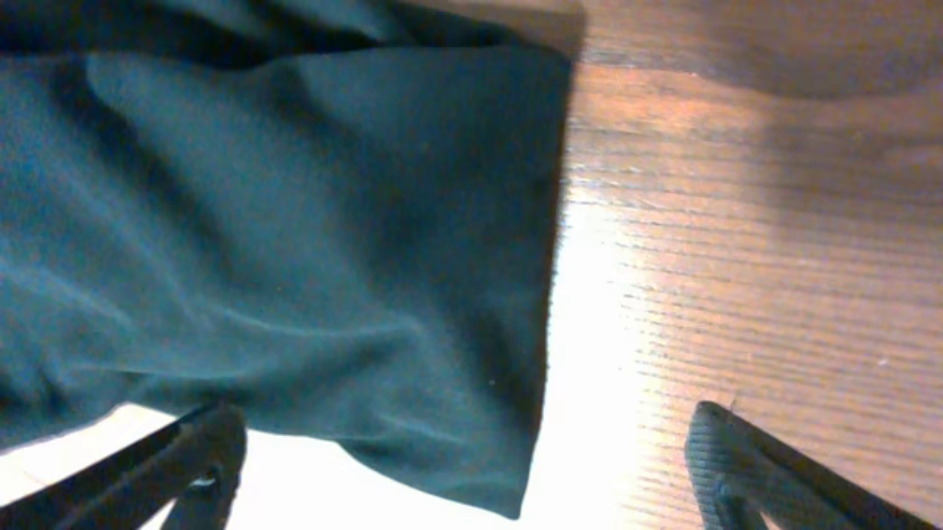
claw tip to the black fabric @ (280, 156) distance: 3 inches
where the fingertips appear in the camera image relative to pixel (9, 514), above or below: above
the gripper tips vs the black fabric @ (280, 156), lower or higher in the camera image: lower
